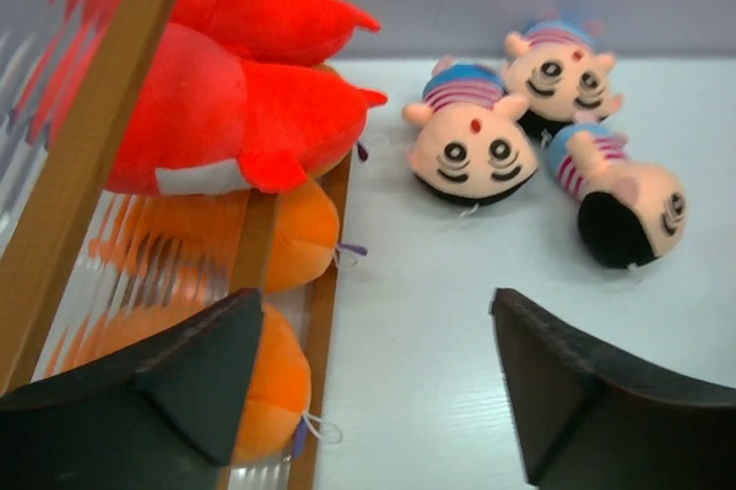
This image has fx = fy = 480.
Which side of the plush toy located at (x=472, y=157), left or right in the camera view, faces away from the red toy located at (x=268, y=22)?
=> Right
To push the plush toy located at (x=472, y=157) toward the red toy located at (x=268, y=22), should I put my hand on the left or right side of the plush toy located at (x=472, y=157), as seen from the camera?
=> Right
